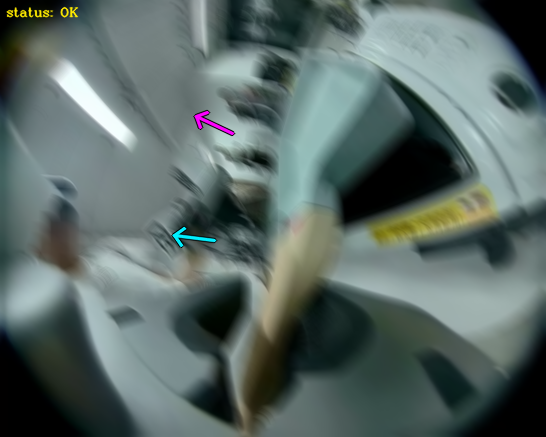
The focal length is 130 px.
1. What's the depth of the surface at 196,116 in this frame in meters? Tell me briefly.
Roughly 2.651 meters.
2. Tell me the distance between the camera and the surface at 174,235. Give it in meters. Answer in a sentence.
The surface at 174,235 sits about 0.184 meters away.
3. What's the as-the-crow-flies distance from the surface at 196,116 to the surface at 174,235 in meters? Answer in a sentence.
I get 4.142 meters.
